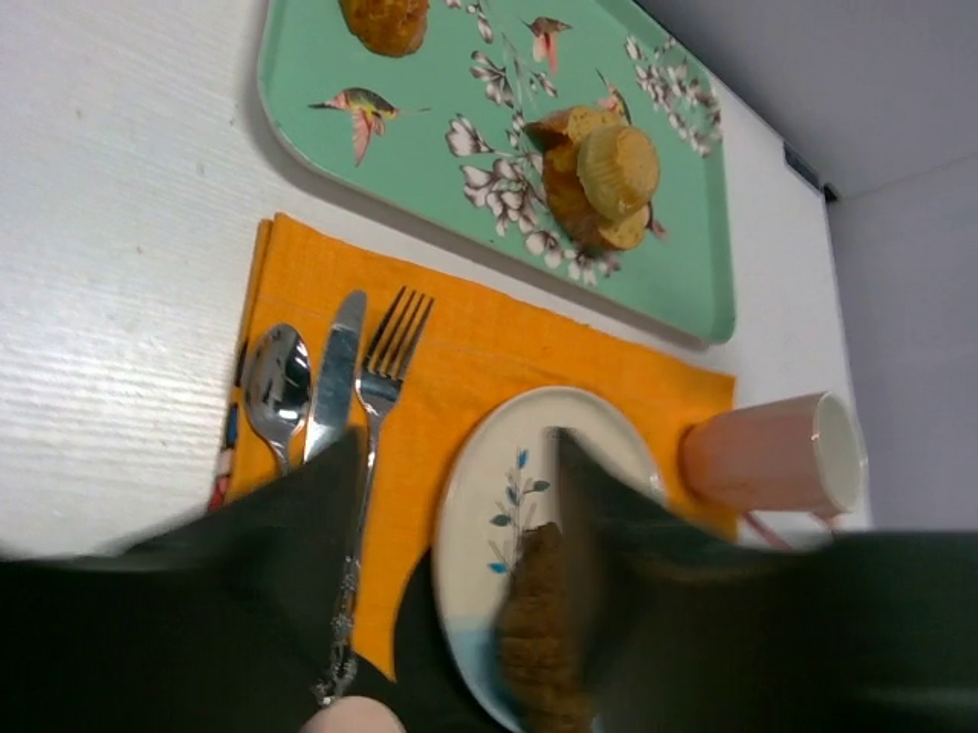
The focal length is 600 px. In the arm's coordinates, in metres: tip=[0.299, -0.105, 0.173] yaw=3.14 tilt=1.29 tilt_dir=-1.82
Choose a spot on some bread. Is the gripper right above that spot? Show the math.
Bread: pixel (388, 26)
Spot straight below the gripper: (235, 493)
Gap right in the picture ~ 0.042 m
Gap up in the picture ~ 0.271 m
Picture right, in the arm's axes = (cos(yaw), sin(yaw)) = (cos(3.14), sin(3.14)) = (-1.000, 0.002)
Picture up, in the arm's axes = (-sin(yaw), cos(yaw)) = (-0.002, -1.000)
Move = gap right * picture right + gap up * picture up = 0.042 * (-1.000, 0.002) + 0.271 * (-0.002, -1.000) = (-0.043, -0.271) m
Goal = tip + move = (0.299, -0.105) + (-0.043, -0.271) = (0.256, -0.376) m
Distance to move = sqrt((-0.043)**2 + (-0.271)**2) = 0.274 m
Lined up (within 0.02 m)? 0.274 >= 0.02, so no
